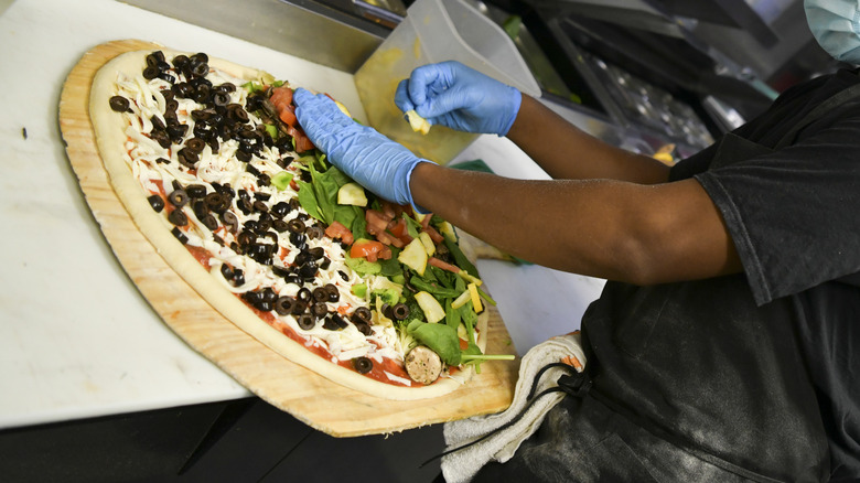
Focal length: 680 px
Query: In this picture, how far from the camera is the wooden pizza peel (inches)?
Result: Looks like 22 inches.
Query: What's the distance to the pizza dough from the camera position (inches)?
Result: The camera is 22 inches from the pizza dough.
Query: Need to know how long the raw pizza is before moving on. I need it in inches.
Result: I make the raw pizza about 18 inches.
